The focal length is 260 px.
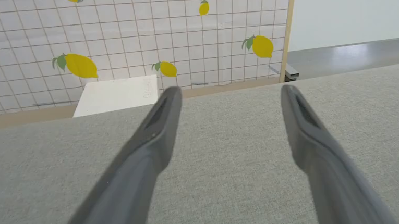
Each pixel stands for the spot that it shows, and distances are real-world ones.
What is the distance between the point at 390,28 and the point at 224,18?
36.03 inches

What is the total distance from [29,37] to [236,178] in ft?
2.38

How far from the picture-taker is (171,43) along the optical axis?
781mm

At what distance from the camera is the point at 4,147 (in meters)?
0.31

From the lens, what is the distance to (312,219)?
7.99 inches

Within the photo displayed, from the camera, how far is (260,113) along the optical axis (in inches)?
12.48

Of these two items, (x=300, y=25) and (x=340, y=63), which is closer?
(x=300, y=25)

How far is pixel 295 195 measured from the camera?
0.722 ft

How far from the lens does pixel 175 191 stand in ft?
0.77

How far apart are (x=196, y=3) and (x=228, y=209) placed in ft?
2.10

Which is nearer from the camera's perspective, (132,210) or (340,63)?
(132,210)

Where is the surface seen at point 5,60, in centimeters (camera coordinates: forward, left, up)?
(72.6, 53.9, 14.5)

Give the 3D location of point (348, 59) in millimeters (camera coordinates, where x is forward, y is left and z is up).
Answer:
(1122, -703, 245)

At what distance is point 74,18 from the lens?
27.17 inches

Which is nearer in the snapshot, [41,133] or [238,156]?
[238,156]

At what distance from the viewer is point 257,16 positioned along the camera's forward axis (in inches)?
30.45

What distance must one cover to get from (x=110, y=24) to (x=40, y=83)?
282 millimetres
